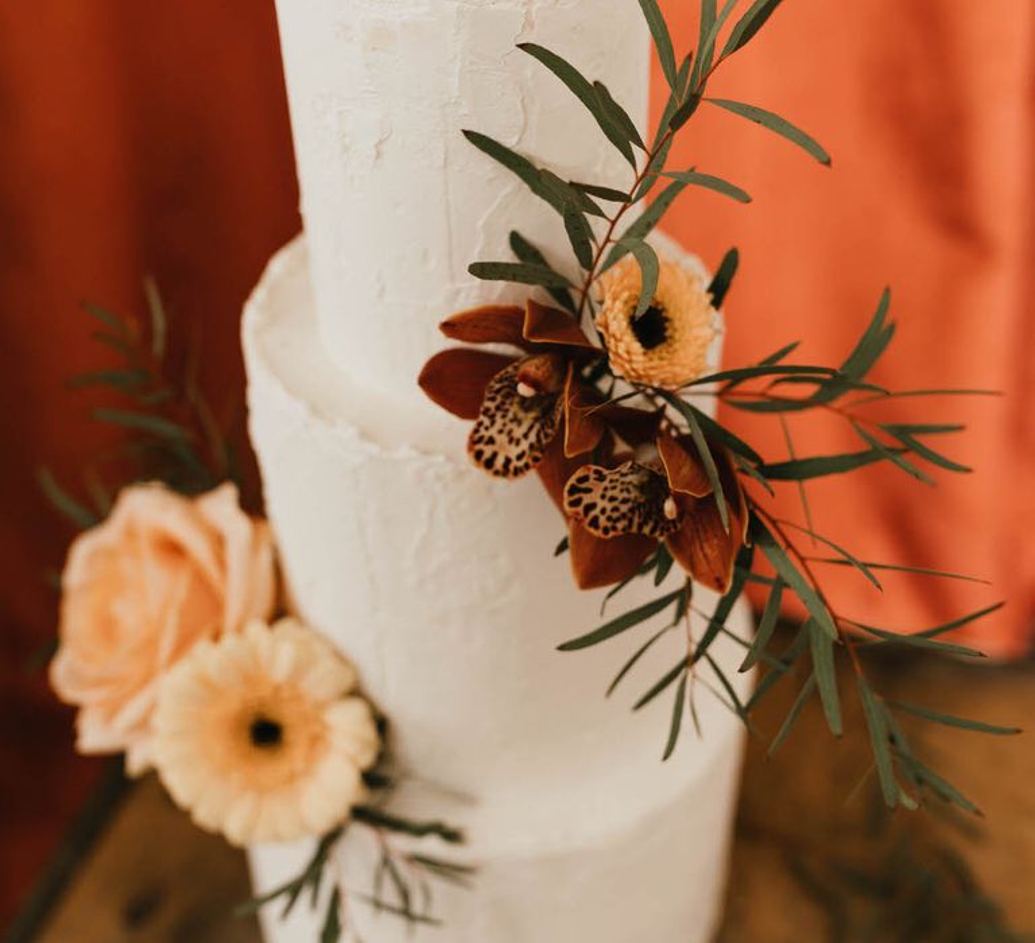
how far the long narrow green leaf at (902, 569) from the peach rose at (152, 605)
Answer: Around 328mm.
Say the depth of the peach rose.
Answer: Around 785mm.
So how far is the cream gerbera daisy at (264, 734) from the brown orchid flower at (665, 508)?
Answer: Around 220mm.
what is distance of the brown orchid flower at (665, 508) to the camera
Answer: Around 640mm.
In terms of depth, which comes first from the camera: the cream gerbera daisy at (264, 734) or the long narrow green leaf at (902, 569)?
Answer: The long narrow green leaf.
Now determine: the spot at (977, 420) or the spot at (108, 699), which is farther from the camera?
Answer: The spot at (977, 420).
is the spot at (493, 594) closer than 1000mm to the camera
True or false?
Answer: True.
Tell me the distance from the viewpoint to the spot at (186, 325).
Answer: Around 1003mm.
